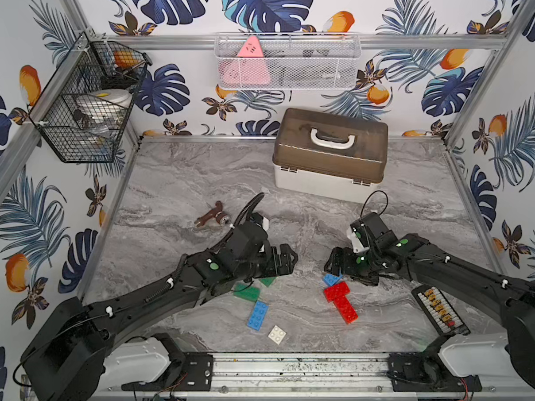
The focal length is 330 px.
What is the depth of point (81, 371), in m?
0.403
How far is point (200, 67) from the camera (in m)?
1.038
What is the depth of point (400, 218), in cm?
102.7
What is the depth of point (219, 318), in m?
0.844
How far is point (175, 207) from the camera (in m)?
1.056
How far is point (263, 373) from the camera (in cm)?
77.1
